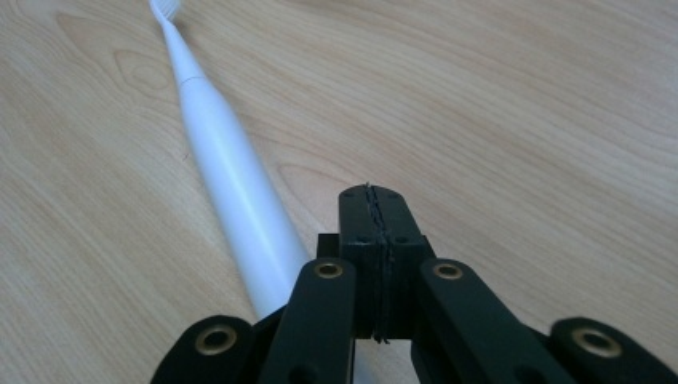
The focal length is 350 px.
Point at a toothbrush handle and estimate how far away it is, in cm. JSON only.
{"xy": [269, 252], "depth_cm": 10.7}
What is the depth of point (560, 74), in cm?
18.8
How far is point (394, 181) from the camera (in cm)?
15.7
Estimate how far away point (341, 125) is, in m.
0.172
